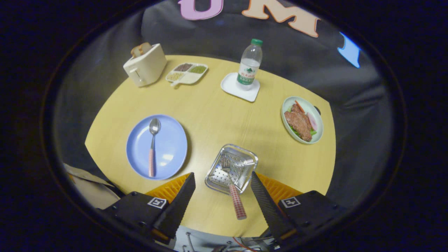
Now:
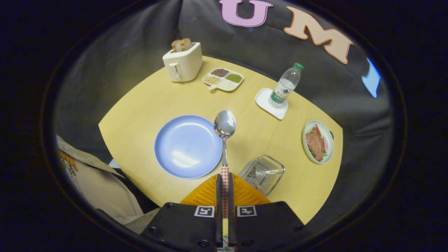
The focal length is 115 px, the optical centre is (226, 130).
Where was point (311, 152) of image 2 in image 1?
[295, 132]
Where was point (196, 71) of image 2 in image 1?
[160, 72]
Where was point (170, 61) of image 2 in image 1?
[130, 68]
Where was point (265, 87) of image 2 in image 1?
[231, 72]
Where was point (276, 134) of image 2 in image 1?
[249, 118]
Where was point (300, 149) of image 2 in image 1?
[281, 131]
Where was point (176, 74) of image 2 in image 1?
[139, 78]
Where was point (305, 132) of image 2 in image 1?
[284, 111]
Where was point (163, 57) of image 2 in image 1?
[124, 65]
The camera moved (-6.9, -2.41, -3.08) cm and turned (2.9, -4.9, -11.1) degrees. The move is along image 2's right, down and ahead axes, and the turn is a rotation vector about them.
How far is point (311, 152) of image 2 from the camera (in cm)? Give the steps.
Match in image 1: (295, 132)
Lens distortion: too large to triangulate
Depth ≈ 33.6 cm
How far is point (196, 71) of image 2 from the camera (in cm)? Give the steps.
Match in image 1: (160, 72)
Lens distortion: too large to triangulate
Depth ≈ 45.8 cm
